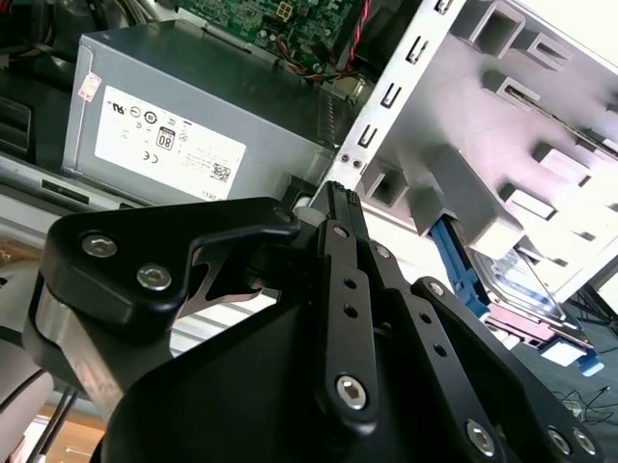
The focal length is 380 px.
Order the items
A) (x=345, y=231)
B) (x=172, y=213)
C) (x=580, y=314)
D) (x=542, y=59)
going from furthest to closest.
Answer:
(x=580, y=314) > (x=542, y=59) > (x=345, y=231) > (x=172, y=213)

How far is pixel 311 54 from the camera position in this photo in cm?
31.1

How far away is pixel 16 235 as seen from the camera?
44.1 centimetres

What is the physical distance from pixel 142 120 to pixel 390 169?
232mm

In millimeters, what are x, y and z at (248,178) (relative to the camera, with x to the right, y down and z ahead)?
(-34, -29, 219)

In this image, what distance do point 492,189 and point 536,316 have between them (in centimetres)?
14.8

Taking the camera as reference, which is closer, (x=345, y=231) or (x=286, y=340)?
(x=286, y=340)

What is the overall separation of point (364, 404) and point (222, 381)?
24 millimetres

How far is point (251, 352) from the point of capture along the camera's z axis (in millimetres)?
72

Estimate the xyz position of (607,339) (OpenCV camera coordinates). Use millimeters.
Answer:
(1269, 465, 1600)

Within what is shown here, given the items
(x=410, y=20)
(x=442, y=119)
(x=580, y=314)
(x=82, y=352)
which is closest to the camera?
(x=82, y=352)

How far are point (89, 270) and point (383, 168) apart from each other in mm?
321

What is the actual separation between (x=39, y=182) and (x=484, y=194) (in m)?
0.286

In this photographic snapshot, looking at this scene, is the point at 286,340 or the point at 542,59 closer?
the point at 286,340

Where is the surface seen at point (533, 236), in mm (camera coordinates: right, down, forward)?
(245, 8, 412)

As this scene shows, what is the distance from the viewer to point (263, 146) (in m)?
0.209

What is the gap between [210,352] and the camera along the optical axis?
0.227 ft

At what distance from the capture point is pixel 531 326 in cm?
27.7

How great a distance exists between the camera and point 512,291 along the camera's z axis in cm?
28.9

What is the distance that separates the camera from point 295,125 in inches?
8.55

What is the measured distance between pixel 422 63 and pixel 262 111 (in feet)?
0.285

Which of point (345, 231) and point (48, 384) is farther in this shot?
point (48, 384)

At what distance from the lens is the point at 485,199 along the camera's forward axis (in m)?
0.268
